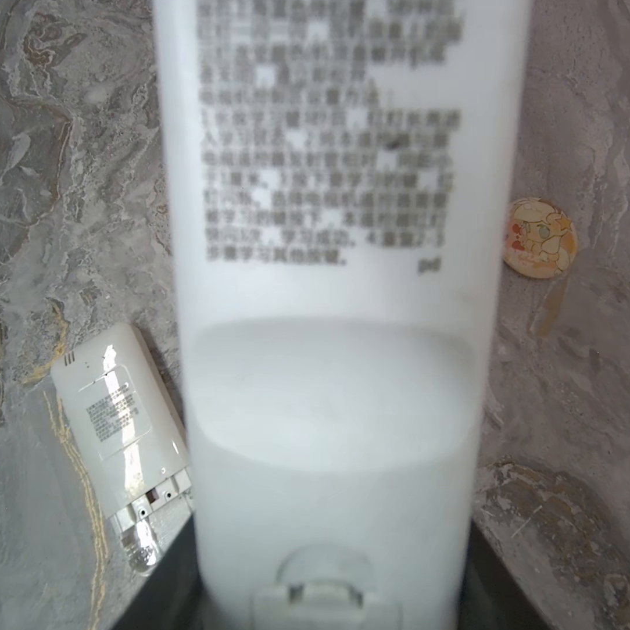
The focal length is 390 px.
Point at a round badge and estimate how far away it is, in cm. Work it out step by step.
Position in the image: (542, 244)
Endpoints: (538, 277), (545, 201)
Size in the image = √((545 - 538)² + (277 - 201)²) = 76 px
True size ≈ 5.5 cm
Depth = focal length · true size / size in the image = 390 · 5.5 / 76 = 28.2 cm
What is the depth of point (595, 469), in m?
0.24
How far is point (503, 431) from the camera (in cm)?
24.7
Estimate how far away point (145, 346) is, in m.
0.25
